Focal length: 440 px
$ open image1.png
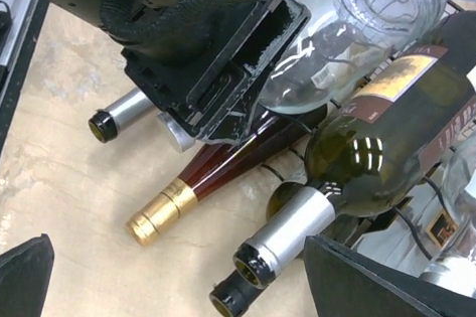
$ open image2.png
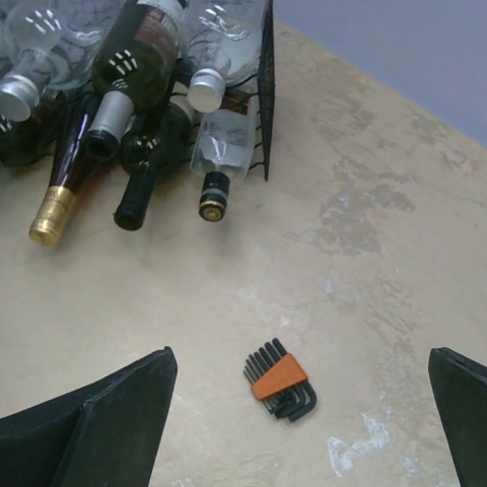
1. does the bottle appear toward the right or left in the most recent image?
Left.
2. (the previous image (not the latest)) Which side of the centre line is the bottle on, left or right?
Right.
